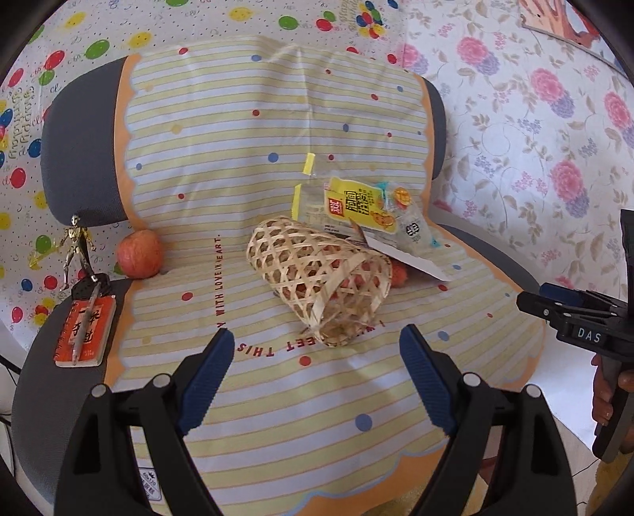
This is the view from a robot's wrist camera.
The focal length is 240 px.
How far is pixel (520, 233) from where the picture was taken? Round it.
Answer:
21 inches
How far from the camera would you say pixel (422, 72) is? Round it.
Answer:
22 inches
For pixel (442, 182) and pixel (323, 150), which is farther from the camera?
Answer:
pixel (442, 182)
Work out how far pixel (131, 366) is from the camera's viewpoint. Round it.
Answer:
7 inches
